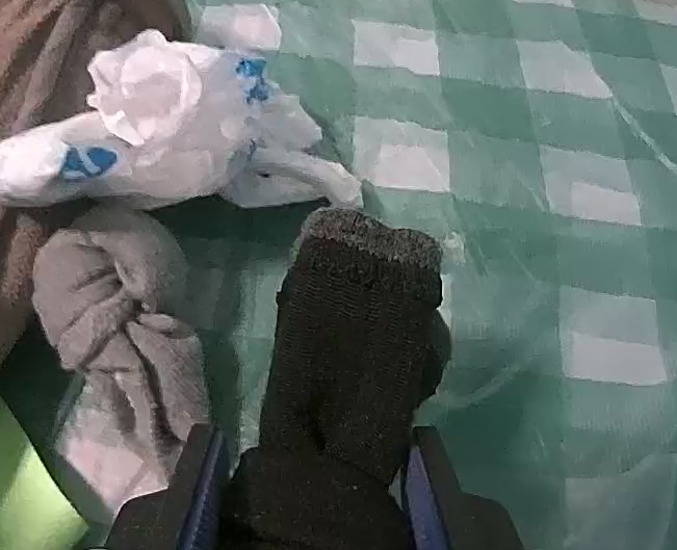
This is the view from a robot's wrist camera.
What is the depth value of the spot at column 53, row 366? 173 millimeters.
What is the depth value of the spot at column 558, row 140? 224 millimeters.
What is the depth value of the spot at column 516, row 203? 208 millimeters.
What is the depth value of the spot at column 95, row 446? 162 millimeters.
